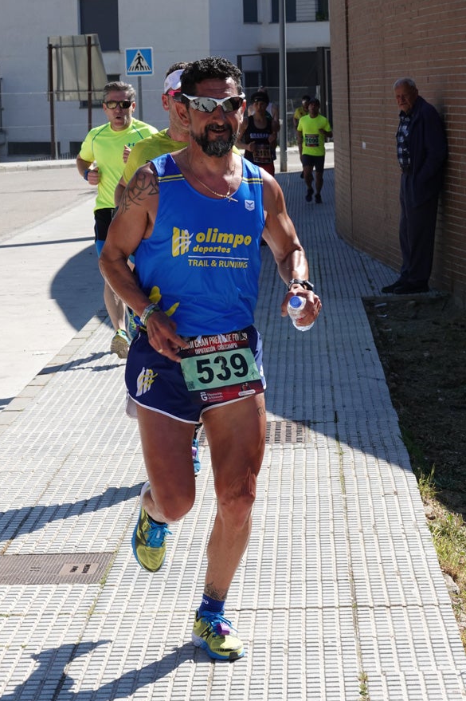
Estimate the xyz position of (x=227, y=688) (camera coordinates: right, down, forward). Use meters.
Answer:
(-0.02, 1.12, 4.10)

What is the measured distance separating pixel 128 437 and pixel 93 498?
1145 millimetres

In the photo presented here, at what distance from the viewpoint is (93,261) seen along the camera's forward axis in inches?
617

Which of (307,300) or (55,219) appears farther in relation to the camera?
(55,219)

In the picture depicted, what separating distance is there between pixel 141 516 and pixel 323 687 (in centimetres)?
100

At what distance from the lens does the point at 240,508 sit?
13.9 ft

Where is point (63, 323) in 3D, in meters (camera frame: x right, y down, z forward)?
(-1.55, -0.25, 11.28)

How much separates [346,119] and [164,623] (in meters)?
12.1

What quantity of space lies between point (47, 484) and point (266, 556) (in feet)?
5.10

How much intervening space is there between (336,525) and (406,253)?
21.2 ft

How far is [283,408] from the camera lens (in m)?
7.71

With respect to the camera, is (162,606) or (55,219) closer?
(162,606)

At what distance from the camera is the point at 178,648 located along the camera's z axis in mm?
4417

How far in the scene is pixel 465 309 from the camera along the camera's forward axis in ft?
35.4

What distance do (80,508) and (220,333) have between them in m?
2.02

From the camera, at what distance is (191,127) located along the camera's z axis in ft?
14.0

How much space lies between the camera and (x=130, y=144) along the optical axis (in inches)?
344

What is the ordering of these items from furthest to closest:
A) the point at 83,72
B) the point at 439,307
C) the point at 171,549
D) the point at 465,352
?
the point at 83,72 → the point at 439,307 → the point at 465,352 → the point at 171,549

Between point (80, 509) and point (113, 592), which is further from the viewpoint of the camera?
point (80, 509)

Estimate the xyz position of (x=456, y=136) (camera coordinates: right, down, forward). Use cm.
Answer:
(198, -189, 1091)

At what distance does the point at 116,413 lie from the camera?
7817 mm

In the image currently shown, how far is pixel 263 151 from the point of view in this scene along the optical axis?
15.5 metres

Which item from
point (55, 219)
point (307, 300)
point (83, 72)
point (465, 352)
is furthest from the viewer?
point (83, 72)
